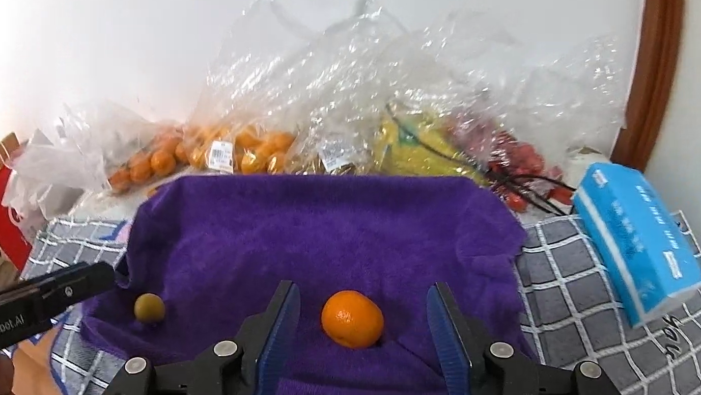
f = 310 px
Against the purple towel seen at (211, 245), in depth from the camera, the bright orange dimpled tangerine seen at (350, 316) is closer.
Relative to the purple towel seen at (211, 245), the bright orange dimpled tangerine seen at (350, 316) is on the right in the image.
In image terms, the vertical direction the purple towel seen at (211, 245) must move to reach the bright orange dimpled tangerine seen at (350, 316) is down.
